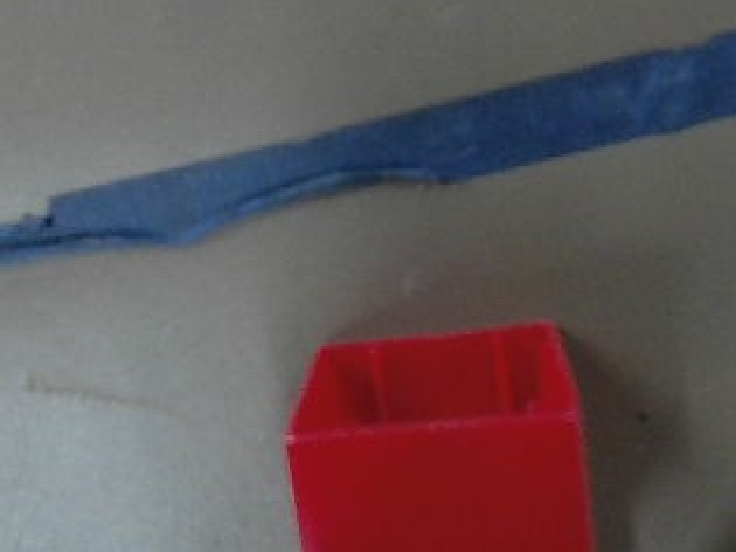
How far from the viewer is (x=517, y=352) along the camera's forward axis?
138 mm

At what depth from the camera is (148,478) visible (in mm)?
155

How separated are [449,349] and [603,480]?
31 mm

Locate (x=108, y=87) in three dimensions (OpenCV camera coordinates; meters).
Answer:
(-0.034, -0.025, 0.144)

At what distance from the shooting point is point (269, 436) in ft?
0.50

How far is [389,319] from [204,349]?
1.02 inches

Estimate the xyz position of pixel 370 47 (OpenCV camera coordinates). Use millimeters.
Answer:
(0, -29, 140)

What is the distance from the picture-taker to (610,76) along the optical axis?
138mm

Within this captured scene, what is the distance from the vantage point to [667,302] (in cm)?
14.4

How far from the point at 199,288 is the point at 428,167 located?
0.04 meters

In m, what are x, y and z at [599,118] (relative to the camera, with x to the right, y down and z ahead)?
(0.030, -0.020, 0.140)

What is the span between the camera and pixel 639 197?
0.14 meters

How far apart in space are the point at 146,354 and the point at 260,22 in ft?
0.16

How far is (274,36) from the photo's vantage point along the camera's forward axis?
14.1 cm

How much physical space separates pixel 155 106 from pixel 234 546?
0.06 meters

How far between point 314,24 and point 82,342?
5.4 cm

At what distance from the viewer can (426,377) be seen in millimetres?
139

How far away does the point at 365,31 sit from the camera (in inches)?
5.51
